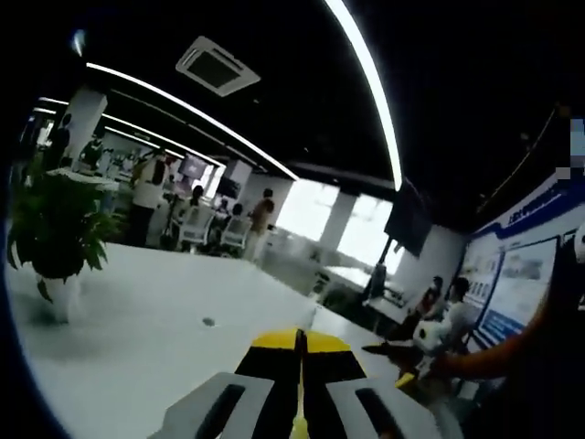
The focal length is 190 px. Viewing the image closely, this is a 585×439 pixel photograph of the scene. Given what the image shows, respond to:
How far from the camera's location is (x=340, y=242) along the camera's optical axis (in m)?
4.923

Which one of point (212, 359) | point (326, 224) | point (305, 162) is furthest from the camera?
point (326, 224)

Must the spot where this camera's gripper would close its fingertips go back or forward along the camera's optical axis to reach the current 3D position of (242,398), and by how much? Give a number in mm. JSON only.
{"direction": "back", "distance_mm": 79}

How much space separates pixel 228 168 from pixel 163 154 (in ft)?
14.746

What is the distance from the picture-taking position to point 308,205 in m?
5.505

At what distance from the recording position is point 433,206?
367.9cm

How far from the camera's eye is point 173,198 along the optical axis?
277.2cm

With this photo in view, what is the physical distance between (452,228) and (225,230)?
16.384 feet

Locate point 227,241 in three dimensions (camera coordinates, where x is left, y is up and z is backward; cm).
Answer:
(130.5, -5.4, -319.6)

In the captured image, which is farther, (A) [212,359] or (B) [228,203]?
(B) [228,203]

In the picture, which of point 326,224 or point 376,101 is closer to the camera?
point 376,101

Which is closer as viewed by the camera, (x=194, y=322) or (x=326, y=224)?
(x=194, y=322)

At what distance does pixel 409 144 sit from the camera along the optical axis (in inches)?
88.02

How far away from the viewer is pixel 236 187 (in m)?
3.658

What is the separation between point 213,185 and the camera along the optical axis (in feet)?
19.767

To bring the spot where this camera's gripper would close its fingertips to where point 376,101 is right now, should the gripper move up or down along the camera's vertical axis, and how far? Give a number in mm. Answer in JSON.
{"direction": "up", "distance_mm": 1348}

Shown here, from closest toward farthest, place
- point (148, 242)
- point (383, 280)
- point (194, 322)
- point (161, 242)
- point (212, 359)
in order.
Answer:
point (212, 359), point (194, 322), point (383, 280), point (148, 242), point (161, 242)

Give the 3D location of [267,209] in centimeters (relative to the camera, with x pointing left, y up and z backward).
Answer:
(67.1, 55.4, -366.0)

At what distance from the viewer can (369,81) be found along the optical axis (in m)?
1.169

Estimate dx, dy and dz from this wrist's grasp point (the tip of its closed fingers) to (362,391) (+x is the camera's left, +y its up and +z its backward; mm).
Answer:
(-23, 0, 77)

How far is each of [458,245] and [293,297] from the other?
450.4cm

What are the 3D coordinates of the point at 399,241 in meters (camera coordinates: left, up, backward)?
(-0.577, -0.018, -1.044)

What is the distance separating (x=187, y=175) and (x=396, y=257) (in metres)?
4.634

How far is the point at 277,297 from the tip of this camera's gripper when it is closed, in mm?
872

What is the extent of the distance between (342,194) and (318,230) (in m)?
1.201

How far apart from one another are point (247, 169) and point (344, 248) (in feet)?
14.096

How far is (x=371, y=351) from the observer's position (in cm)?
38.0
